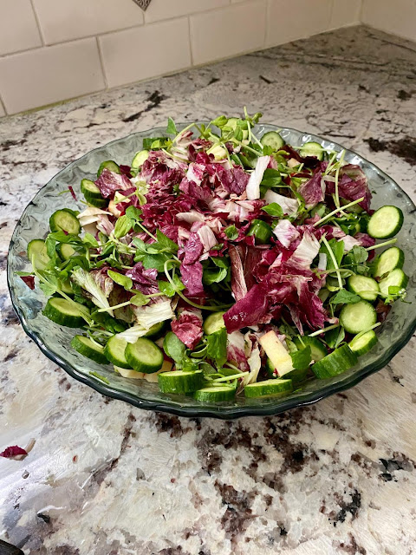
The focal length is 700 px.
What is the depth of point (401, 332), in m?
0.61
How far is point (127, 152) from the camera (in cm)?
85.5
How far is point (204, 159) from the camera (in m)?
0.73
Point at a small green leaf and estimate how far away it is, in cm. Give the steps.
Position in the image: (217, 346)
Endpoints: (217, 365), (218, 329)
Apparent span = sqrt((218 - 217)^2 + (365 - 329)^2) = 36 px
Real span ≈ 3.0 cm
Distance = focal length * real span / apparent span = 700 * 3.0 / 36 = 58.3 cm
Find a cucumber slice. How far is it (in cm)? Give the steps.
Position in the image: (268, 388)
Endpoints: (244, 391), (292, 385)
Apparent span = sqrt((292 - 244)^2 + (391 - 385)^2) = 48 px
Real span ≈ 3.9 cm
Distance = focal length * real span / apparent span = 700 * 3.9 / 48 = 56.9 cm
